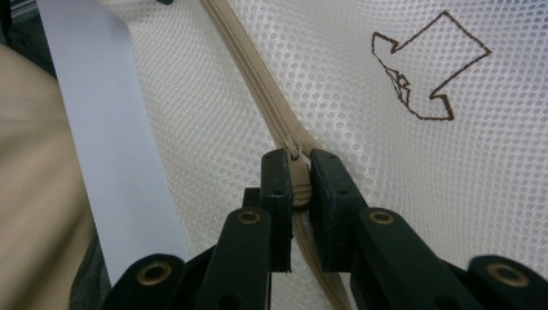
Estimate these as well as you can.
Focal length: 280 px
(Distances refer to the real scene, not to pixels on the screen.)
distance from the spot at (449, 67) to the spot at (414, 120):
3.8 centimeters
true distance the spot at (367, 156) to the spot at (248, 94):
5.4 centimeters
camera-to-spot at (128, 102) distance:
17.4 centimeters
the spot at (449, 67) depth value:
15.9 centimeters
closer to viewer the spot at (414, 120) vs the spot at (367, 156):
The spot at (367, 156)
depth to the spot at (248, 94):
11.8 centimeters
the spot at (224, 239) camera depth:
6.1 centimeters
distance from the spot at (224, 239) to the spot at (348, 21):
15.5 centimeters
